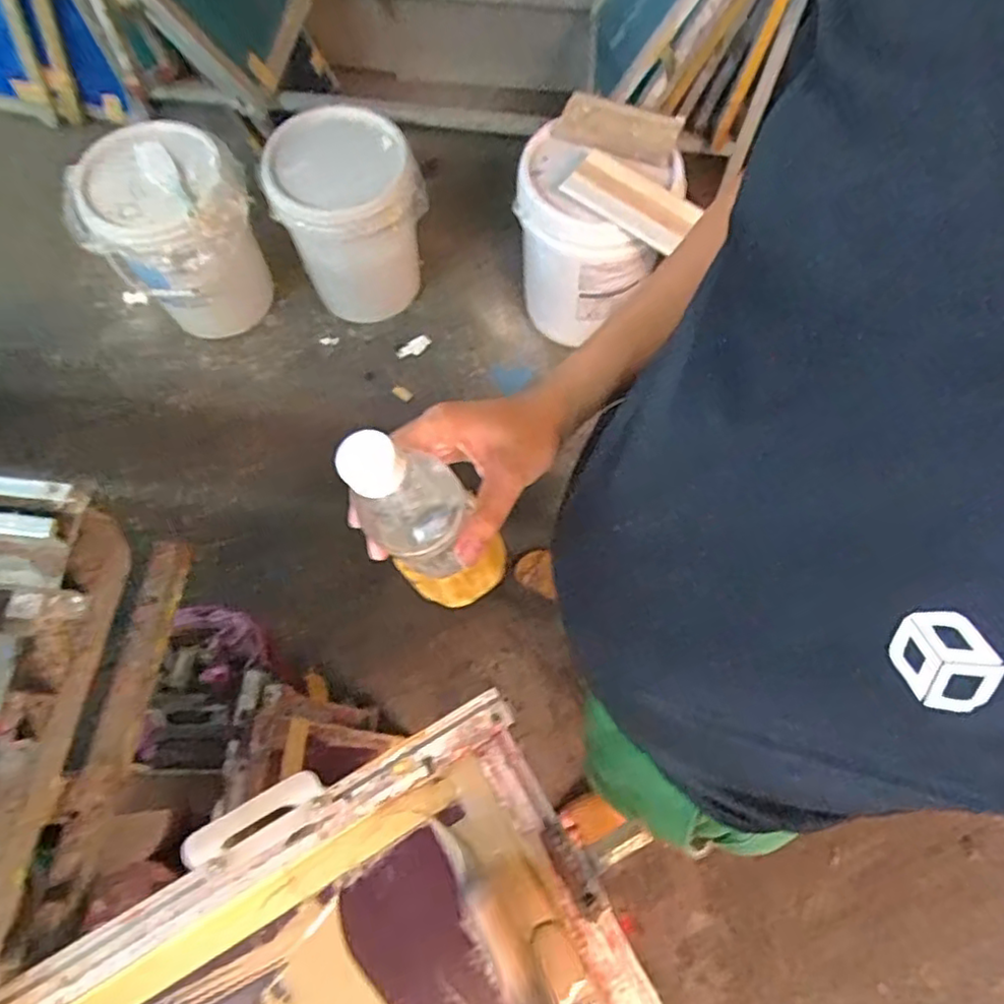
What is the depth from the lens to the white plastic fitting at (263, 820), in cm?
58.5
